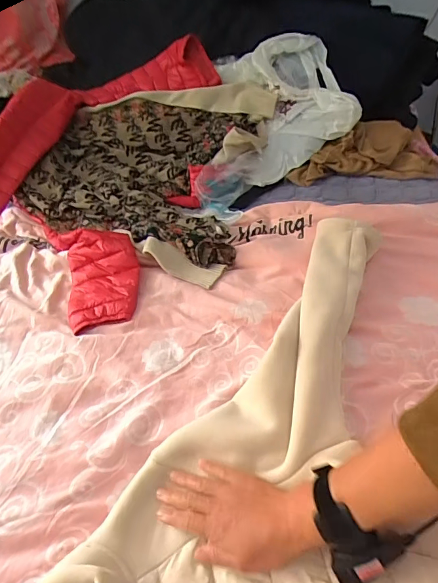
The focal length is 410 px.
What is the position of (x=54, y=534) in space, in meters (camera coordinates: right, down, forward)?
(-0.189, 0.281, 0.475)

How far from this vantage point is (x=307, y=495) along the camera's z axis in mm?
418

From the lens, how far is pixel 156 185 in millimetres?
930

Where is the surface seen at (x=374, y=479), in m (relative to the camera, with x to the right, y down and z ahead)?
(0.139, 0.168, 0.369)

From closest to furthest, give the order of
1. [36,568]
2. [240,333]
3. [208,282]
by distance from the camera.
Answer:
[36,568], [240,333], [208,282]

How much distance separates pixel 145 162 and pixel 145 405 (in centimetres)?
62.4

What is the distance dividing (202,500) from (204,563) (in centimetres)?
6.1

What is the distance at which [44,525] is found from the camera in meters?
0.478

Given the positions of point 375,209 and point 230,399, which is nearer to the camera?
point 230,399

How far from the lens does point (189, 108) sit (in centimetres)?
97.0

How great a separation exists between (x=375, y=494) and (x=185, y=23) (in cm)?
116.2

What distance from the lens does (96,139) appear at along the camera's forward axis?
1.003 meters

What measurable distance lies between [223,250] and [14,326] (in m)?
0.392

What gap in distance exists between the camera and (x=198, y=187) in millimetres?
931

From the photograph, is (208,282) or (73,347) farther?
(208,282)

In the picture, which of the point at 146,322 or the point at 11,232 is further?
the point at 11,232

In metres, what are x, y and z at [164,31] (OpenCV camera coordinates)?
(-0.151, -0.718, 1.135)

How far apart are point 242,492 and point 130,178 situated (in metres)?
0.709

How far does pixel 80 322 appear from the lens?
27.25 inches

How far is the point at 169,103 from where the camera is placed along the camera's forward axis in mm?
963

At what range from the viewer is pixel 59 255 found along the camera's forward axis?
0.819m

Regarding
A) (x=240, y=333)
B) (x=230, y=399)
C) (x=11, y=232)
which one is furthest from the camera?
(x=11, y=232)

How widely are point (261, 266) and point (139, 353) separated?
0.274 meters
